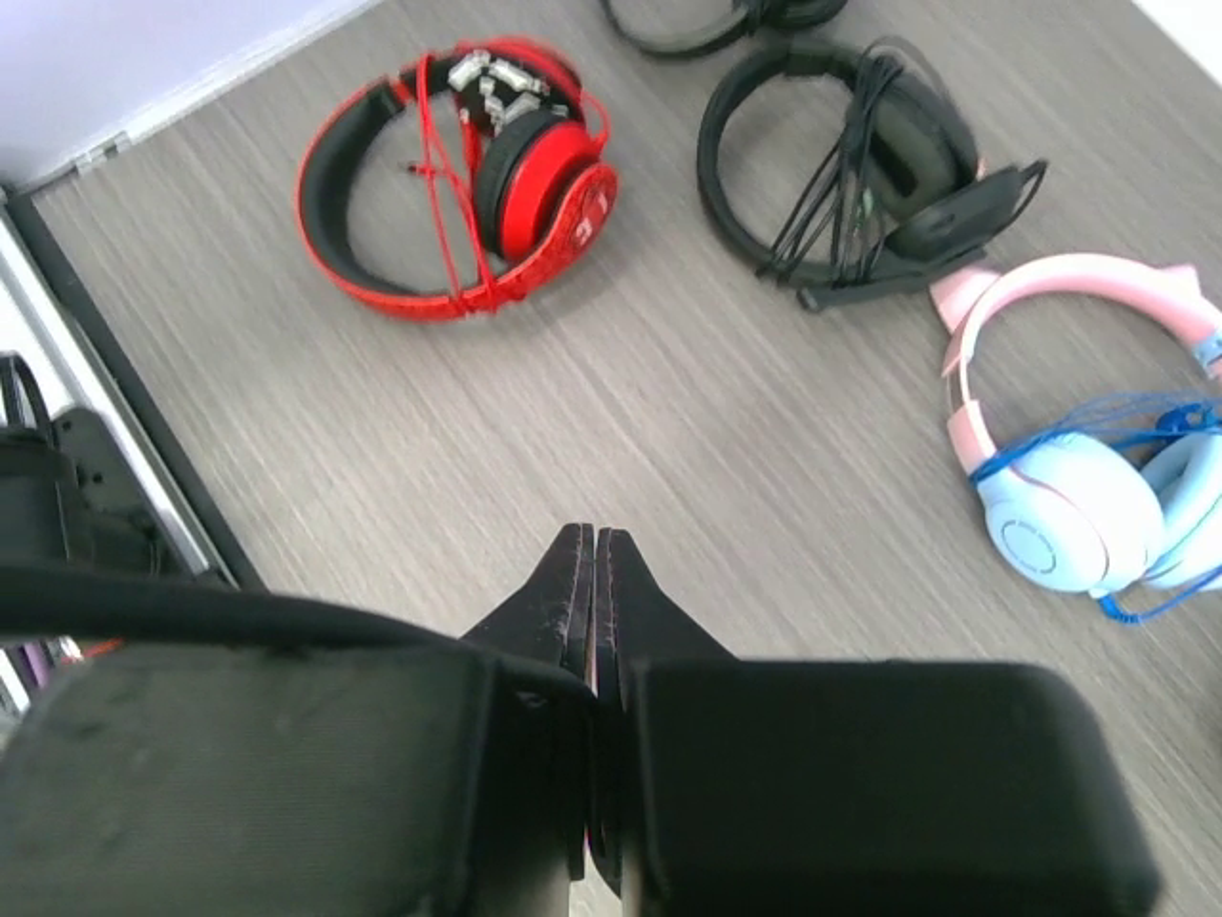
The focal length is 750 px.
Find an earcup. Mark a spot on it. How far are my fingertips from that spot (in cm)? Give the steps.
Where the fingertips would meet: pixel (599, 548), depth ≈ 14.9 cm
Earcup: pixel (1072, 511), depth ≈ 37.2 cm
Ahead = object depth - fingertip depth = 37.2 - 14.9 = 22.3 cm
Right of the fingertips ≈ 23.2 cm
Down from the fingertips ≈ 0.9 cm
Total distance = √(ahead² + right² + down²) = √(22.3² + 23.2² + 0.9²) = 32.2 cm
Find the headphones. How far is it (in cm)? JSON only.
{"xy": [537, 191], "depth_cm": 40.2}
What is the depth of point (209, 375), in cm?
46.2
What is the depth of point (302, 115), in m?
0.500
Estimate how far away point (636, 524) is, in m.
0.443
